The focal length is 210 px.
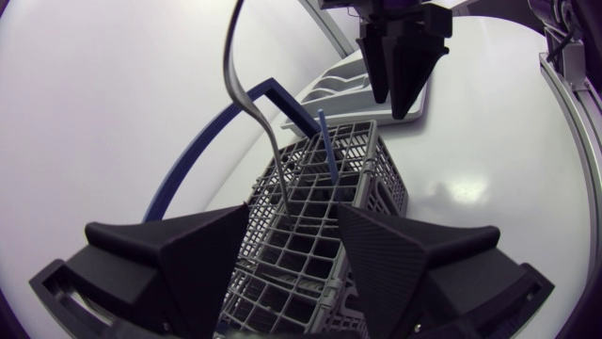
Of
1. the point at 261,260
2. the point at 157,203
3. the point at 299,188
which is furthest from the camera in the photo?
the point at 299,188

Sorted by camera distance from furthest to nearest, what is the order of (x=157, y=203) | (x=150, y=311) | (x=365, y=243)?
(x=157, y=203) > (x=365, y=243) > (x=150, y=311)

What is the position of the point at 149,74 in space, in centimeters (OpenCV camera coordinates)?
(-48.7, -26.8, 57.2)

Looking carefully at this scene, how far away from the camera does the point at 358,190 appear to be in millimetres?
158

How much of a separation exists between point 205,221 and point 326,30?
0.966m

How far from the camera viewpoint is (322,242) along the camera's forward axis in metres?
0.148

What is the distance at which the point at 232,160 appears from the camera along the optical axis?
0.761 m

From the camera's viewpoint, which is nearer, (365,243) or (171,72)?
(365,243)

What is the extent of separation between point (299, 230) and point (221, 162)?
2.051 ft

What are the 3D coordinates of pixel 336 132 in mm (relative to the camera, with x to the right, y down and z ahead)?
(47, -23, 222)

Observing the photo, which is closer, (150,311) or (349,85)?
(150,311)

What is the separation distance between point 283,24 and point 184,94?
642 millimetres

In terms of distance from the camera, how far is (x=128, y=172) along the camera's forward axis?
52.1 cm

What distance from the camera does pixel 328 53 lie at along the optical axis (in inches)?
45.26

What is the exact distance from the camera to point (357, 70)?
1.943 ft

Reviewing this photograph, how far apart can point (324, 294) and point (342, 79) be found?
0.583 m

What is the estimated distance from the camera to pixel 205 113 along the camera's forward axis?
0.706 m

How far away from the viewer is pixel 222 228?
0.241 feet

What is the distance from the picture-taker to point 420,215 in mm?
211

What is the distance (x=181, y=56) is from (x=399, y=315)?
0.848m

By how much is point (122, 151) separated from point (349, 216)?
0.697 metres

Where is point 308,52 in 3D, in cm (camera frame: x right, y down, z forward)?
(8.5, -54.0, 104.7)

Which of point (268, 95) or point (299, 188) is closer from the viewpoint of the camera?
point (299, 188)
